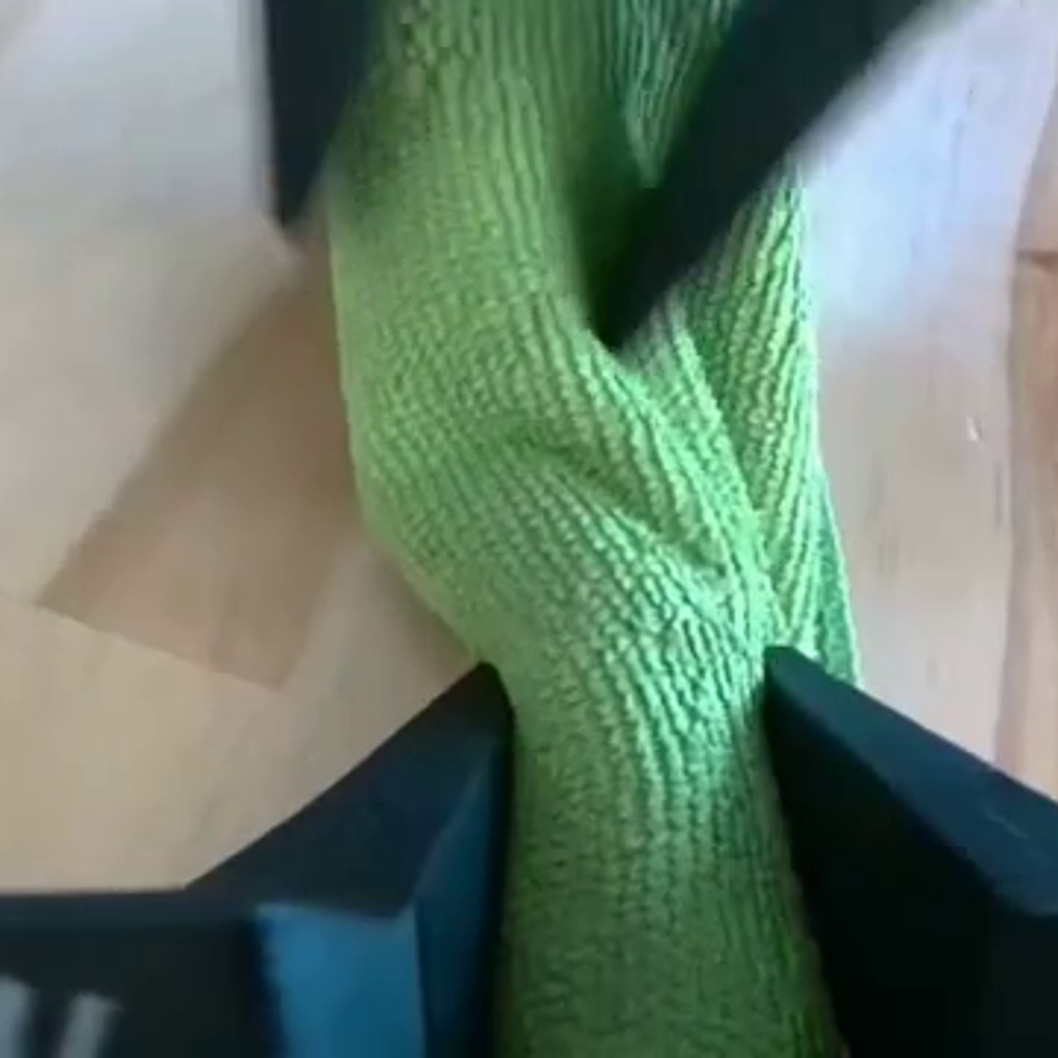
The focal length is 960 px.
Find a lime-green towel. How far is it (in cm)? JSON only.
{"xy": [598, 509], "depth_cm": 9.3}
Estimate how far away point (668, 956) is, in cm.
8.0
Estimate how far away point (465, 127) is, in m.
0.105
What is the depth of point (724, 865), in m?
0.082
